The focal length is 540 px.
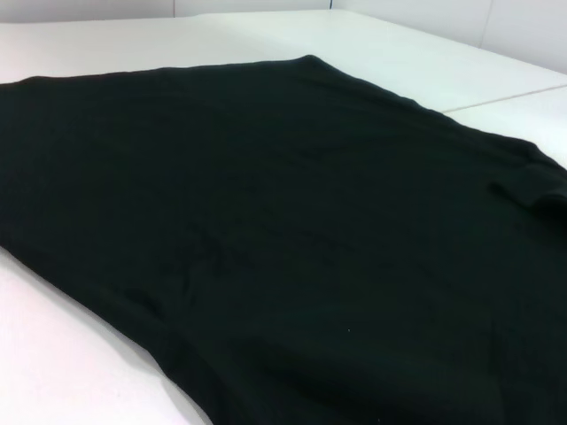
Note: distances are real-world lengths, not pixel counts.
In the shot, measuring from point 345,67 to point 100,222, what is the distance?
546 mm

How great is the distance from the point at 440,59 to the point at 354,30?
0.698 ft

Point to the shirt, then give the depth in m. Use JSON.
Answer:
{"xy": [292, 230], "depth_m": 0.400}

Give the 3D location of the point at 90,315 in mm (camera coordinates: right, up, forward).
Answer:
(-104, -56, 303)

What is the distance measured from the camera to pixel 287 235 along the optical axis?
392 mm

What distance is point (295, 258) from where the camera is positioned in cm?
36.9

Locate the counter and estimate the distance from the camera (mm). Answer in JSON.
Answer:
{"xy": [62, 355], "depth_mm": 276}

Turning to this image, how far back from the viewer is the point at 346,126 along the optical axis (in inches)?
23.49

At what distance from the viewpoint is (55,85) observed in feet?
1.999

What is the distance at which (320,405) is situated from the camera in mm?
262

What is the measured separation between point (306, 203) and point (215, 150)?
0.118 metres

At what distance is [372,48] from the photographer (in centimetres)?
95.4

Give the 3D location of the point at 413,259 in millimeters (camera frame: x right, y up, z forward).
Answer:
(96, -31, 382)

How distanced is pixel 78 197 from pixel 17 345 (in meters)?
0.153

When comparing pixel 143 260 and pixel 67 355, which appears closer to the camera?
pixel 67 355

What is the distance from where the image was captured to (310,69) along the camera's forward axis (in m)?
0.781

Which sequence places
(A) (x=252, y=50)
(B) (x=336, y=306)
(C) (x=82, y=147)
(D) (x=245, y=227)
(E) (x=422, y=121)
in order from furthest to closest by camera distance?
(A) (x=252, y=50) > (E) (x=422, y=121) > (C) (x=82, y=147) > (D) (x=245, y=227) > (B) (x=336, y=306)

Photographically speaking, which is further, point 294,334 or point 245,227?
point 245,227

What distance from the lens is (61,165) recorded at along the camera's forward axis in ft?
1.475
